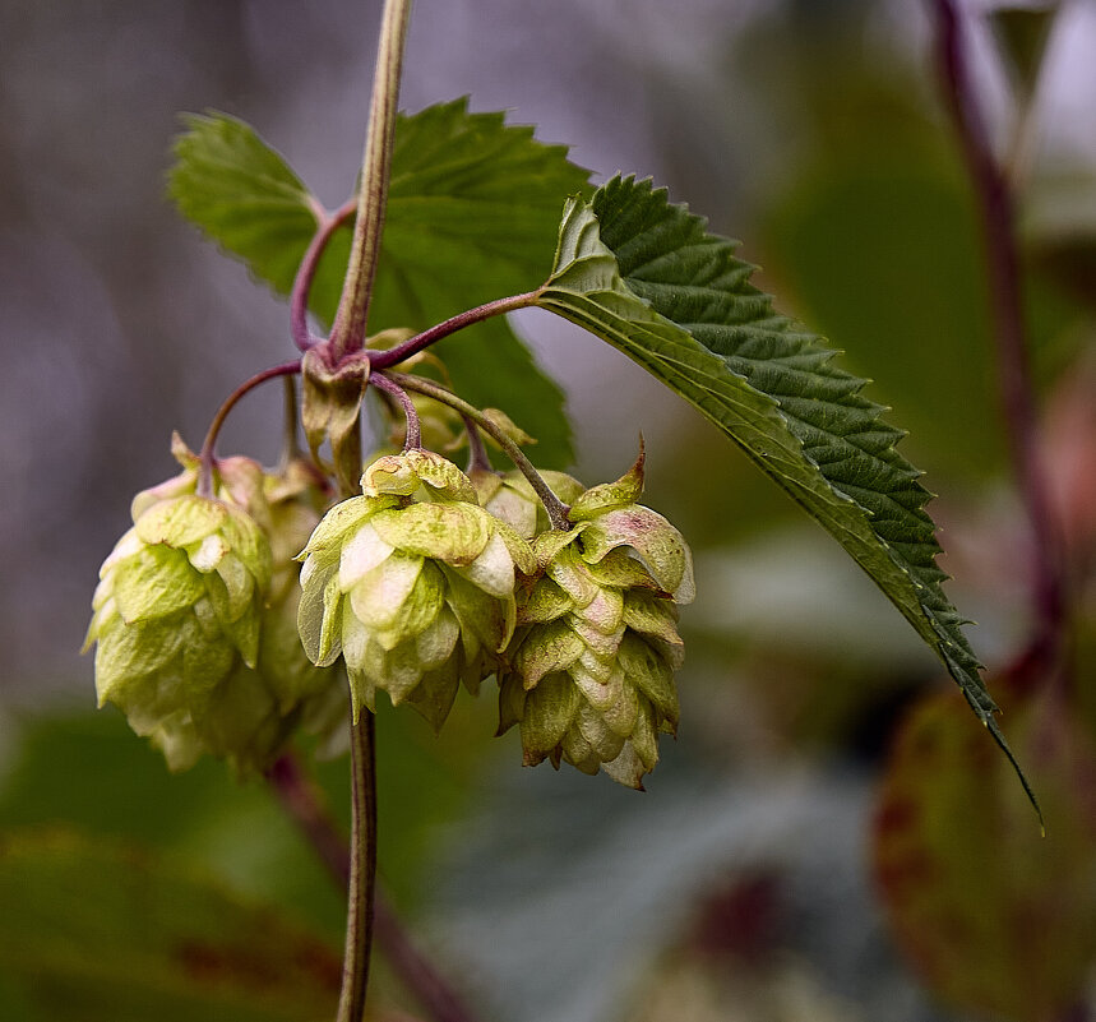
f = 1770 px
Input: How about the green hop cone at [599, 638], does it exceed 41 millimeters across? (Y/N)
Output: N
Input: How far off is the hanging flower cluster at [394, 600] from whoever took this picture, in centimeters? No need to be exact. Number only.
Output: 17
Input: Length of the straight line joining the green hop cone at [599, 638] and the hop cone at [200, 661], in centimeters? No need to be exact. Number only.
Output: 4
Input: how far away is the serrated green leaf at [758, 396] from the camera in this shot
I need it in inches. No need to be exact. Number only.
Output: 7
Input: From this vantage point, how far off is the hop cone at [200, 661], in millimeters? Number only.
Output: 190
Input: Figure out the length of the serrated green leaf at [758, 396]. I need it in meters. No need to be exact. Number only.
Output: 0.08
